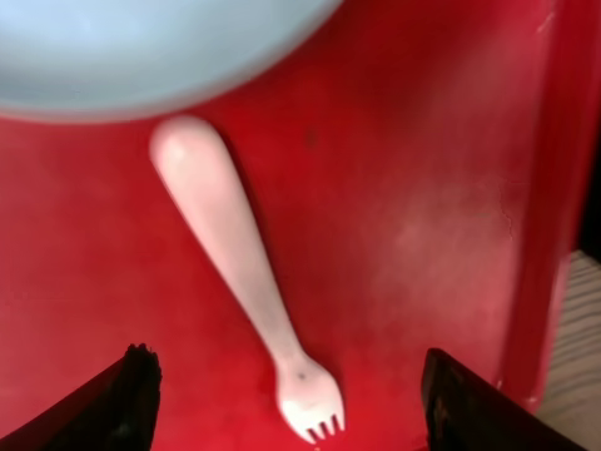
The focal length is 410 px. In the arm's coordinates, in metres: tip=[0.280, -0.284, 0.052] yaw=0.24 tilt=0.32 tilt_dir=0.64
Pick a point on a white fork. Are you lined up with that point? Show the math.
White fork: pixel (234, 251)
Spot straight below the gripper: (244, 272)
Error right in the image ≈ -0.004 m
Error up in the image ≈ 0.009 m
Image right, in the arm's axes = (cos(yaw), sin(yaw)) = (cos(0.24), sin(0.24)) = (0.971, 0.238)
Image up, in the arm's axes = (-sin(yaw), cos(yaw)) = (-0.238, 0.971)
Move = error right × image right + error up × image up = -0.004 × (0.971, 0.238) + 0.009 × (-0.238, 0.971) = (-0.006, 0.008) m
New position = tip + move = (0.280, -0.284) + (-0.006, 0.008) = (0.274, -0.276) m
Distance to move = √((-0.006)² + 0.008²) = 0.010 m
Lined up (within 0.02 m)? 0.010 < 0.02, so yes
